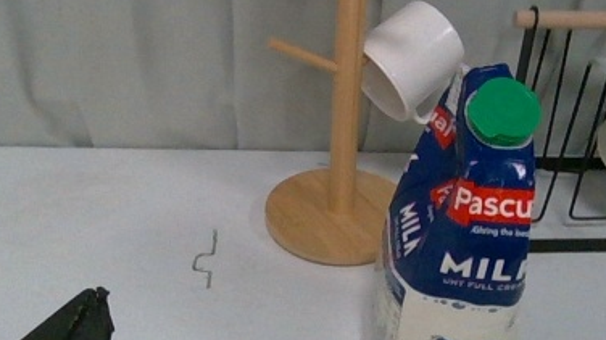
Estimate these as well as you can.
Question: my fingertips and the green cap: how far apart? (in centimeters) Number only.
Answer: 19.9

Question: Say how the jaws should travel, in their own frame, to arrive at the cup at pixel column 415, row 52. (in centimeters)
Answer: 7.4 to the right, then 9.6 down, then 36.5 forward

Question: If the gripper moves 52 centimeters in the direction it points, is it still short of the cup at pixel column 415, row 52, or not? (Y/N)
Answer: N

